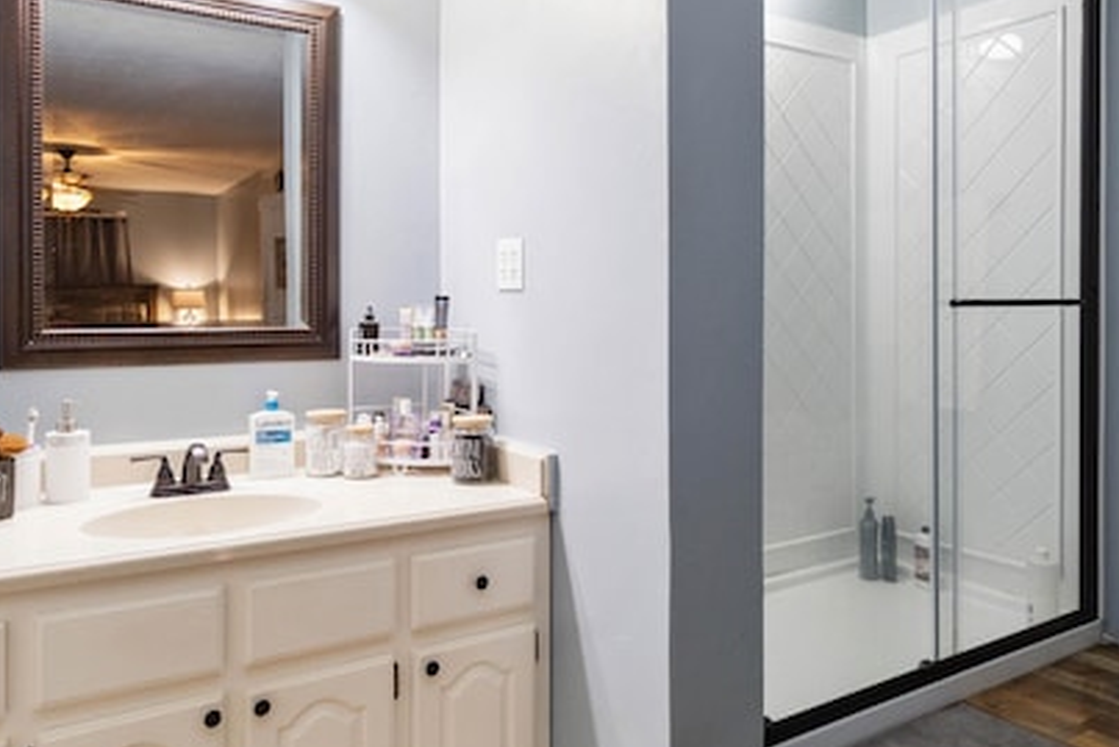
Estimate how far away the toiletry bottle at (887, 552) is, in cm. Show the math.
Opposite edges: (887, 513), (890, 583)
True span ≈ 23.2 cm
Apparent span = sqrt((890 - 887)^2 + (583 - 513)^2) = 70 px
Focal length ≈ 850 px
Distance from the camera = focal length * true span / apparent span = 850 * 23.2 / 70 = 281.7 cm
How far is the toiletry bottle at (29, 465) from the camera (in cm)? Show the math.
Opposite edges: (29, 408), (29, 509)
True span ≈ 20.1 cm
Apparent span = 509 - 408 = 101 px
Distance from the camera = focal length * true span / apparent span = 850 * 20.1 / 101 = 169.2 cm
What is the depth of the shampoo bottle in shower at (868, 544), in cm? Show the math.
Opposite edges: (869, 497), (869, 581)
True span ≈ 28.8 cm
Apparent span = 581 - 497 = 84 px
Distance from the camera = focal length * true span / apparent span = 850 * 28.8 / 84 = 291.4 cm
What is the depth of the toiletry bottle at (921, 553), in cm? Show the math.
Opposite edges: (922, 524), (922, 582)
True span ≈ 17.8 cm
Apparent span = 582 - 524 = 58 px
Distance from the camera = focal length * true span / apparent span = 850 * 17.8 / 58 = 260.9 cm
